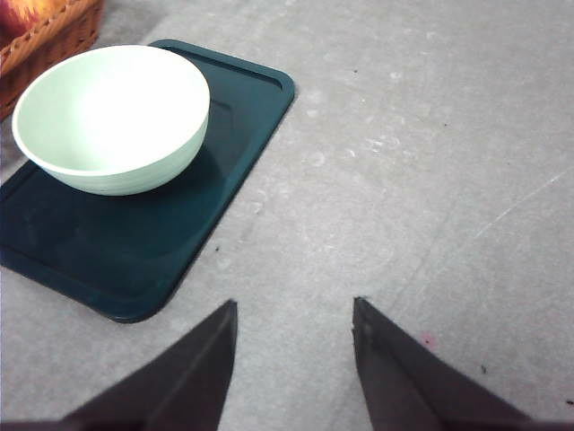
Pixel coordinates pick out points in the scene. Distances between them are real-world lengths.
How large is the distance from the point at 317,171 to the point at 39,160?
0.201 metres

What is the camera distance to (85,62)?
1.054 feet

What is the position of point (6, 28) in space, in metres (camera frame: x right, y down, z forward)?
(-0.261, -0.168, 0.365)

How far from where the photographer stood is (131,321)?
26.6 centimetres

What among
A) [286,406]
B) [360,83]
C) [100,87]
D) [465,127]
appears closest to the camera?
[286,406]

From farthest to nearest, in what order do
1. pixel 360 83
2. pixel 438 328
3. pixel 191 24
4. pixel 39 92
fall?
pixel 191 24
pixel 360 83
pixel 39 92
pixel 438 328

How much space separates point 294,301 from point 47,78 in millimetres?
247

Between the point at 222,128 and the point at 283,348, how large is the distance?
200 millimetres

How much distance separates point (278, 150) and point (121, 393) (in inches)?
11.63

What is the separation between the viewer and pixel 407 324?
275 mm

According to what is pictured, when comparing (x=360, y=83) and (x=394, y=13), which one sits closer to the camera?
(x=360, y=83)

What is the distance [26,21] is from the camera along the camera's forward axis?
355 millimetres

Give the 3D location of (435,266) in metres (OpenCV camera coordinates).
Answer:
(0.104, 0.038, 0.299)

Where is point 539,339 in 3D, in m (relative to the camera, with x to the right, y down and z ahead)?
(0.163, 0.084, 0.272)

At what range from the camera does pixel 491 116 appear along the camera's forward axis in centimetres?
38.8

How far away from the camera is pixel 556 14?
488 mm

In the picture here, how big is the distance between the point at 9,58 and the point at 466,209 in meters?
0.376

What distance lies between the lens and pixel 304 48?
436 millimetres

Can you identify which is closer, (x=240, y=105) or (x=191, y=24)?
(x=240, y=105)

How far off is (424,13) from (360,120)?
20.0 cm

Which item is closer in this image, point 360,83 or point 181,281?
point 181,281

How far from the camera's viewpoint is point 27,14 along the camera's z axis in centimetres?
35.2

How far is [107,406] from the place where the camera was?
70mm
